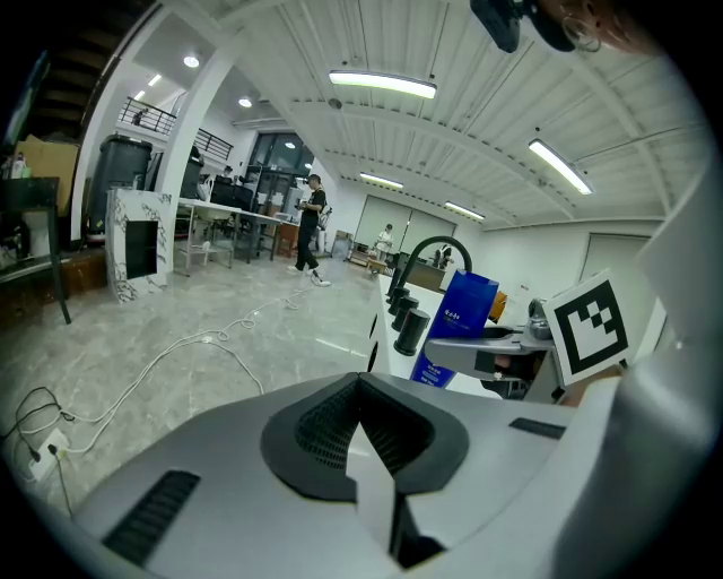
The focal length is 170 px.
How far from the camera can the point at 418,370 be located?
0.198 m

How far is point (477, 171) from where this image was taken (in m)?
2.552

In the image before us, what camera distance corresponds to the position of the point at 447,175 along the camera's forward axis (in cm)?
323.5

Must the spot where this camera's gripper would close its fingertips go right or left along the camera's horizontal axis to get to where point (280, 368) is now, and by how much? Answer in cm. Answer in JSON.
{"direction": "left", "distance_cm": 43.9}

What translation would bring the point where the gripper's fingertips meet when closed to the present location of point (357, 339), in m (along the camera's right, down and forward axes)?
(-0.021, 0.352, 1.279)

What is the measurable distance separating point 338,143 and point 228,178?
8.243ft

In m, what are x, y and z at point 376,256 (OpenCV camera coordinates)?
(0.446, -0.891, 4.251)

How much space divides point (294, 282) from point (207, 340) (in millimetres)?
1536

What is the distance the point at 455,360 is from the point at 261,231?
136.14 inches

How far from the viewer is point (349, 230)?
15.914 ft

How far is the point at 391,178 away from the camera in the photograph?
402.7 cm

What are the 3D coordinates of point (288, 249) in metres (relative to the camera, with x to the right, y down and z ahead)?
(-1.645, -0.980, 3.758)

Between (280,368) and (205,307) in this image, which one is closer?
(280,368)

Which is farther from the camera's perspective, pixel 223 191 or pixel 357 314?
pixel 223 191

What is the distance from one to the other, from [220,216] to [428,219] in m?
4.754

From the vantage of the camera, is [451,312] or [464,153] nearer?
[451,312]

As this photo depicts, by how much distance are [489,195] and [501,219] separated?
49.58 inches

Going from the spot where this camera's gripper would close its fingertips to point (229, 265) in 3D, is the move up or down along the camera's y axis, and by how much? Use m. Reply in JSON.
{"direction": "up", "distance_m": 0.401}

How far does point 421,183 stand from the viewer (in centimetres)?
381.5

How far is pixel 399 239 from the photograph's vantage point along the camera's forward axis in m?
4.717

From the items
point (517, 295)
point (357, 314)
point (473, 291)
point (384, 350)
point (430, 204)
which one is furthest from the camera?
point (430, 204)

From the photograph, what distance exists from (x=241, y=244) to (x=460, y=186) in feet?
16.043

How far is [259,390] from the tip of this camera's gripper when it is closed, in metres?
0.837

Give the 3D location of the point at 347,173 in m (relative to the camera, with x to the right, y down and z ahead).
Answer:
(-0.341, -3.429, 4.387)

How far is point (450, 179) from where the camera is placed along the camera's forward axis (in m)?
3.333

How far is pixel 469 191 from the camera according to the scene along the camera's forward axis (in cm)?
349.1

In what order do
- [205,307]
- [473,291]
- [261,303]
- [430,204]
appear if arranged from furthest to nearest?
[430,204] → [261,303] → [205,307] → [473,291]
